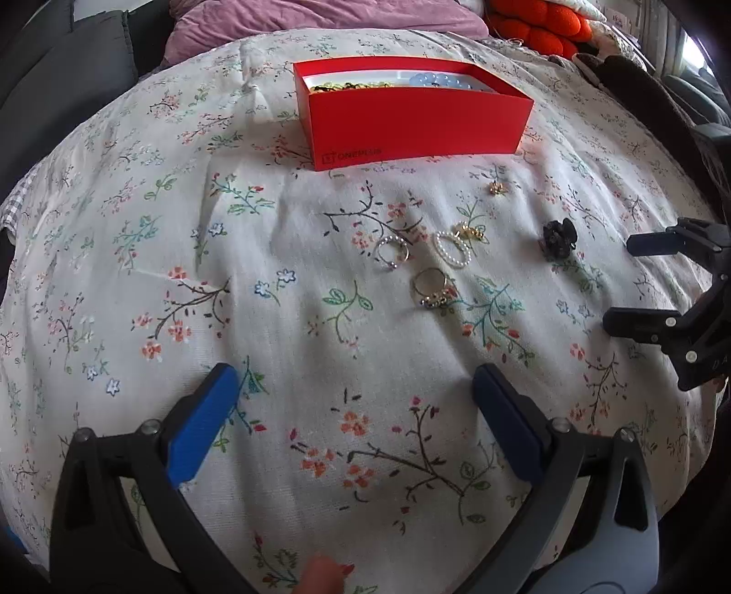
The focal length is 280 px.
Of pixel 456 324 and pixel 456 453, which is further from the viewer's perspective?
pixel 456 324

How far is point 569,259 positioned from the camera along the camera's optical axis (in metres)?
0.14

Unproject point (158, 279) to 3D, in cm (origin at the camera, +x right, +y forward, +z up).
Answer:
(-10.5, 12.5, 0.4)

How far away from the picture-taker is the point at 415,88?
0.14 meters

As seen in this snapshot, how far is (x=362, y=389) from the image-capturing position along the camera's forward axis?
0.332 feet

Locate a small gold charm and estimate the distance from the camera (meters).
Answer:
(470, 232), 0.147 meters

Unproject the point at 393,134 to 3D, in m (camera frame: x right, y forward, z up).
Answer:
(0.026, 0.165, 0.101)

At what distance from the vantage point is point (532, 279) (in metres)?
0.13

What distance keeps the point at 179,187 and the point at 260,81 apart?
199mm

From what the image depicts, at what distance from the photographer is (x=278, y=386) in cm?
10.2

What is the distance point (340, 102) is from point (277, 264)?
101 mm

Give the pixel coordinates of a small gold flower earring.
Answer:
(497, 188)

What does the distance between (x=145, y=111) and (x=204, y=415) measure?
0.41 m

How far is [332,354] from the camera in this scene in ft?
0.36

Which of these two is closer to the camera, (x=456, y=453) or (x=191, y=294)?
(x=456, y=453)

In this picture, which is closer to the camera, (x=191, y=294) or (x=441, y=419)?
(x=441, y=419)

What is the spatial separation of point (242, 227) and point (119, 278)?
87 mm

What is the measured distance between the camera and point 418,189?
161mm

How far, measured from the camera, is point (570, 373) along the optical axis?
0.10m
